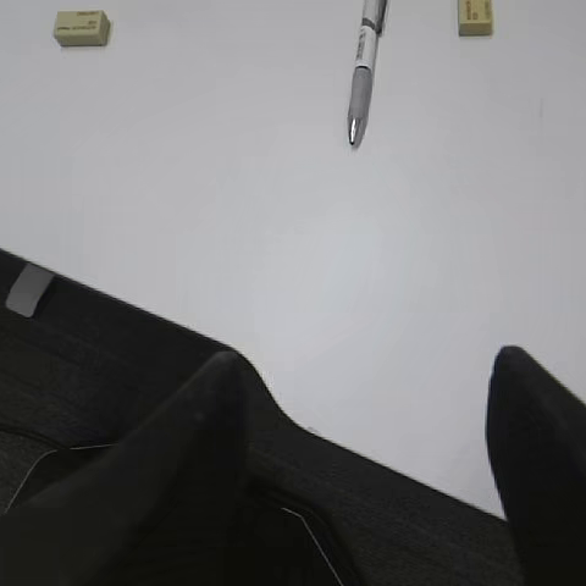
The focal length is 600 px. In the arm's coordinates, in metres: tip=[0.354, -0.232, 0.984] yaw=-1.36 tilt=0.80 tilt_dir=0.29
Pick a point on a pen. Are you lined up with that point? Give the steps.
Pen: at (366, 75)
Where the gripper would land if lowered straight down: (395, 459)
Offset right in the image ≈ -0.010 m
Offset up in the image ≈ 0.234 m
Image right, in the arm's axes = (cos(yaw), sin(yaw)) = (cos(-1.36), sin(-1.36)) = (0.209, -0.978)
Image up, in the arm's axes = (-sin(yaw), cos(yaw)) = (0.978, 0.209)
Move = offset right × image right + offset up × image up = -0.010 × (0.209, -0.978) + 0.234 × (0.978, 0.209) = (0.227, 0.059) m
Goal = tip + move = (0.354, -0.232) + (0.227, 0.059) = (0.581, -0.173) m
Length of the move = √(0.227² + 0.059²) = 0.235 m
Lined up (within 0.02 m)? 0.235 ≥ 0.02, so no
